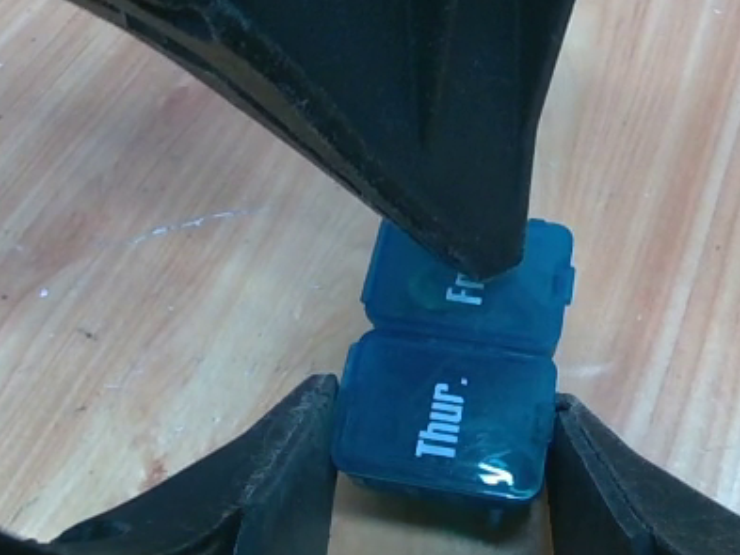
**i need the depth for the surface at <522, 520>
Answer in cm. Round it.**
14cm

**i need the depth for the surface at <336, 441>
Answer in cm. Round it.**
13cm

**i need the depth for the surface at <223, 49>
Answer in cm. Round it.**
8cm

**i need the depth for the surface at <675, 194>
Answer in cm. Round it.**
17cm

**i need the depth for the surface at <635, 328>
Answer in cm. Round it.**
16cm

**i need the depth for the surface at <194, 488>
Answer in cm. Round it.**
9cm

